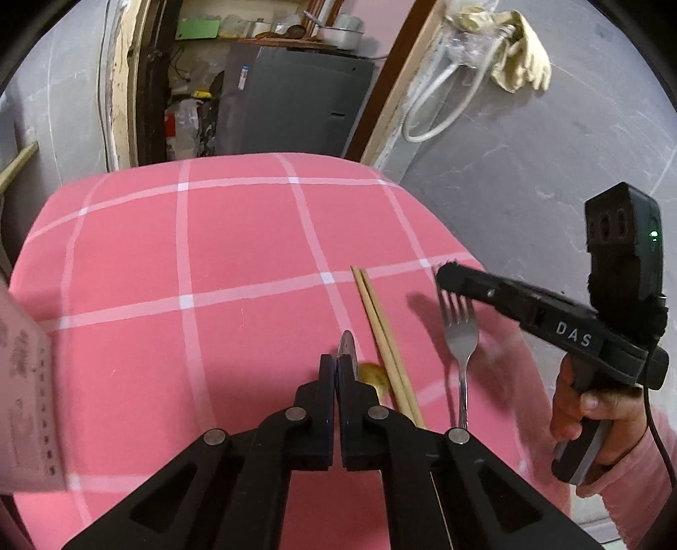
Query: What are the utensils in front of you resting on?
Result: A pink cloth with pale crossing lines
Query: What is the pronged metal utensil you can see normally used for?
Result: Picking up and eating food
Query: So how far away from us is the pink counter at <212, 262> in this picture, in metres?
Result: 0.168
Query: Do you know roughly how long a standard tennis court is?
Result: About 24 metres
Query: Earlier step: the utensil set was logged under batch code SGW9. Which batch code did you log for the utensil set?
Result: I logged the utensil set under batch code SGW9.
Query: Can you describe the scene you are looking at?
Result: A few eating utensils, including a fork and a pair of chopsticks, lie on a pink surface with pale crossing lines. A hand on the right holds a black device marked DAS, and black gripper jaws reach in from the bottom. Behind is a grey wall and a doorway with a large grey object and some pots beyond it.
